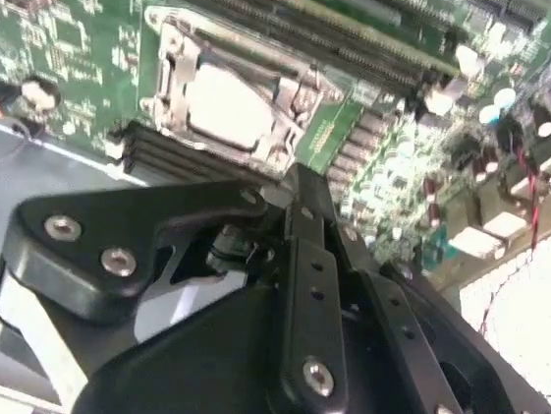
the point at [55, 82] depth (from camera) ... 23.2 cm
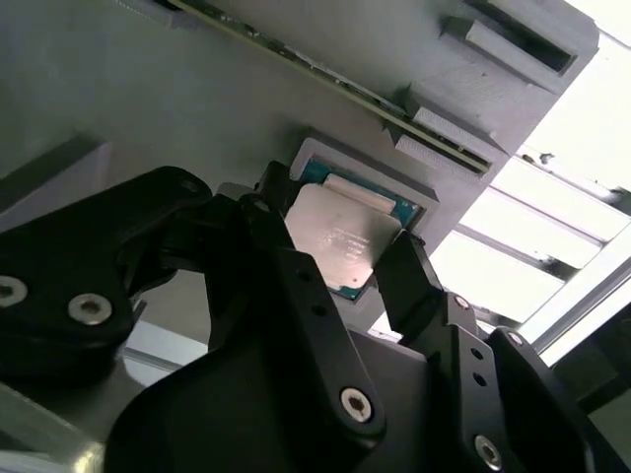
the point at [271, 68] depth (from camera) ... 13.7 cm
